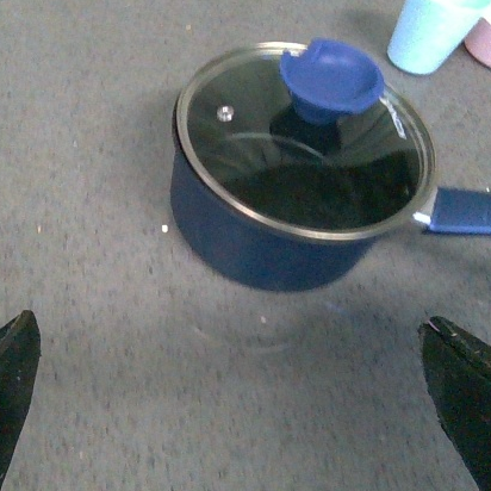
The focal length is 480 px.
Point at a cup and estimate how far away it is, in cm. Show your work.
Pixel: (427, 14)
Edge pixels: (401, 9), (466, 34)
Size in pixels = √((466 − 401)² + (34 − 9)²) = 70 px
True size ≈ 6.5 cm
Distance = focal length × true size / size in pixels = 480 × 6.5 / 70 = 44.6 cm
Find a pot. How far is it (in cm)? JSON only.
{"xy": [297, 230], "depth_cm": 25.8}
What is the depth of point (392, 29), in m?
0.551
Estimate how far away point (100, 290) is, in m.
0.319
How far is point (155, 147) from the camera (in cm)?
40.2
